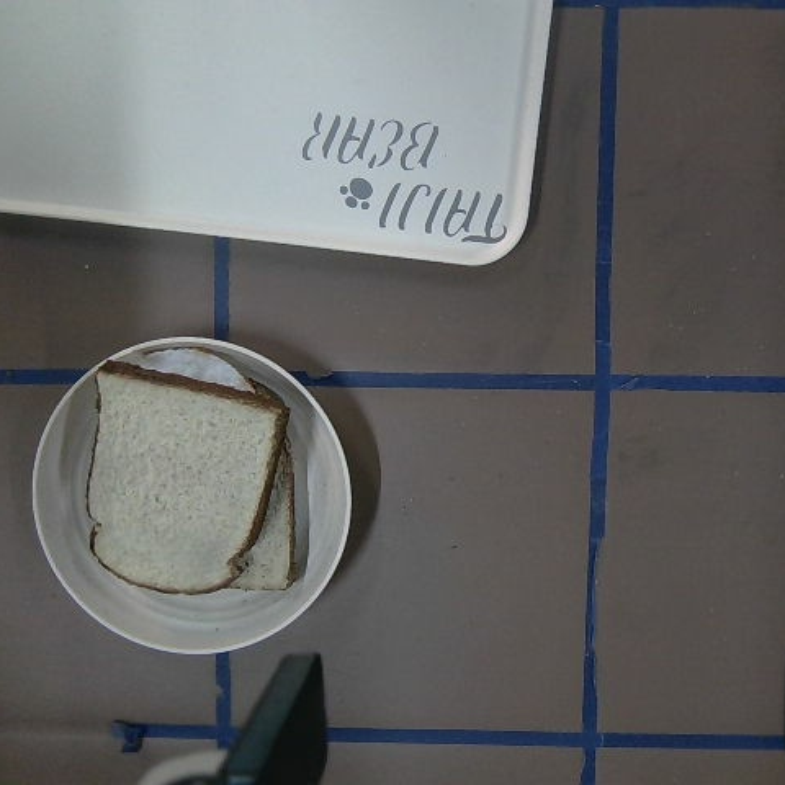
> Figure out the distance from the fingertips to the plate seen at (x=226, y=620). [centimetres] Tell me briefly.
Around 39.0 cm, I'd say.
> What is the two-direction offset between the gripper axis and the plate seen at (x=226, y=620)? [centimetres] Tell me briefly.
Go 18.6 cm left and 12.6 cm down.
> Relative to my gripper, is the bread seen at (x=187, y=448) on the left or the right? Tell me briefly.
It's left for the bread seen at (x=187, y=448).
